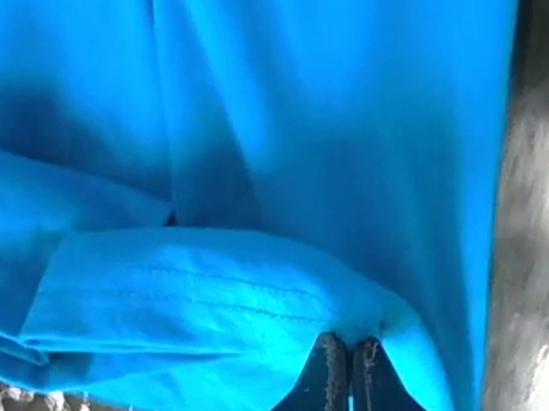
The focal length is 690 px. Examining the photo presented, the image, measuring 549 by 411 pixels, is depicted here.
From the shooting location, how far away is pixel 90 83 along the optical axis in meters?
0.21

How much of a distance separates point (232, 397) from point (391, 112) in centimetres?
10.4

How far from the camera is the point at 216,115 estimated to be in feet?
0.63

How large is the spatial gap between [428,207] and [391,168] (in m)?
0.01

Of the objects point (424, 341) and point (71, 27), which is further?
point (71, 27)

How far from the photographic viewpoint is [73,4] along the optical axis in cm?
20.1

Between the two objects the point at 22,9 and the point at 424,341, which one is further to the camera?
the point at 22,9

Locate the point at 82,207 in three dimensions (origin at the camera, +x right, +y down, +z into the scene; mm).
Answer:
(-54, 1, 206)

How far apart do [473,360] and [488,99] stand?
78 millimetres

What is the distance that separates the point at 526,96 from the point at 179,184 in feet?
0.32

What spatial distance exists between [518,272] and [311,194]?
0.07 m

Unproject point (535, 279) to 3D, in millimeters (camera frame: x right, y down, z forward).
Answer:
(76, 22, 194)

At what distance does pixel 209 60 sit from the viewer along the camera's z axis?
188 millimetres

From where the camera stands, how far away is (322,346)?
5.18 inches

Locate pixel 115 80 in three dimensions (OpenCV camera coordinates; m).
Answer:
(-0.044, -0.035, 0.204)

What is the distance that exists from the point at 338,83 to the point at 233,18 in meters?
0.03

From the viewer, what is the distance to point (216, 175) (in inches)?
7.83

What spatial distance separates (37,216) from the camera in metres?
0.21

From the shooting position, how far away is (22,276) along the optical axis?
20.3cm

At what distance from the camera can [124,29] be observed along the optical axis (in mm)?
197

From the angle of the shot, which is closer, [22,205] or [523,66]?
[523,66]
